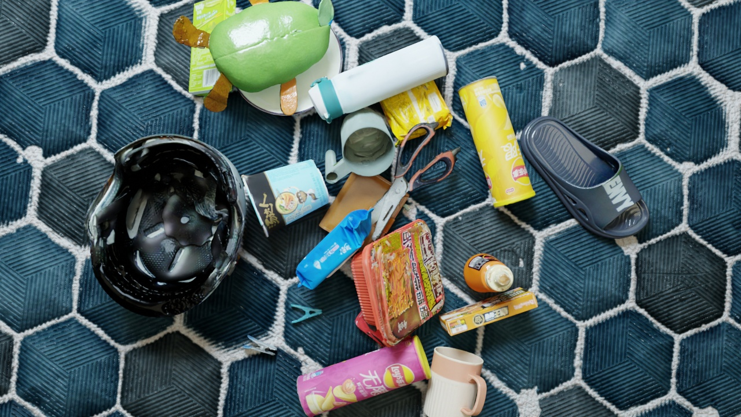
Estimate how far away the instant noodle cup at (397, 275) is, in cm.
85.2
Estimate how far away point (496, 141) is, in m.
0.868
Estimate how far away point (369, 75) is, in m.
0.827
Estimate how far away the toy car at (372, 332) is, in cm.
90.8
